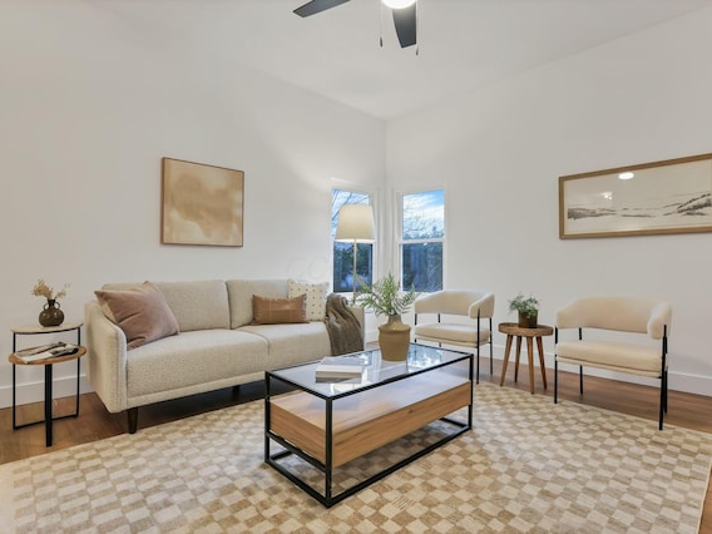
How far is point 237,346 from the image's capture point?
2887 mm

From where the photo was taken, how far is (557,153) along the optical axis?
13.1 ft

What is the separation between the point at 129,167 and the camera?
3414 millimetres

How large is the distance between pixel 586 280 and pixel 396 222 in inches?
97.5

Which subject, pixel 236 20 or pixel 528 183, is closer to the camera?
pixel 236 20

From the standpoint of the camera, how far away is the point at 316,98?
4785mm

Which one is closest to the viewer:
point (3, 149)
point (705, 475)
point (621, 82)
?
point (705, 475)

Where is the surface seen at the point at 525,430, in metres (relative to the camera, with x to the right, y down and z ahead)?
(1.04, 1.00, 2.45)

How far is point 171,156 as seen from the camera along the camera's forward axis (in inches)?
144

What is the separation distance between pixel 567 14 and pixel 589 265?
2151mm

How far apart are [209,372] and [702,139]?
4.17m

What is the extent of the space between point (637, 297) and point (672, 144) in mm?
1323

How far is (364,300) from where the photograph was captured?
2.39 m

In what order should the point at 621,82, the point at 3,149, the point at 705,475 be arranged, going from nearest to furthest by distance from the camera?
the point at 705,475
the point at 3,149
the point at 621,82

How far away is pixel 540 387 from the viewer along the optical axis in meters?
3.33

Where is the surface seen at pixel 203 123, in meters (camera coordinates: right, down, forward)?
(-1.44, -1.36, 3.85)

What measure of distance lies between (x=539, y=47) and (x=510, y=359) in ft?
9.97

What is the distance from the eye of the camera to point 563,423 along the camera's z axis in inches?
101

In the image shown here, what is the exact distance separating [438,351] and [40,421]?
261cm

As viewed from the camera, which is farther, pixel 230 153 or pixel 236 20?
pixel 230 153

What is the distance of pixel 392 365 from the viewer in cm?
236

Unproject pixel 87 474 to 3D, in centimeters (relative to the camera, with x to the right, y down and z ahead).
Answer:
(-128, 99, 195)

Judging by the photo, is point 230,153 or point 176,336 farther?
point 230,153
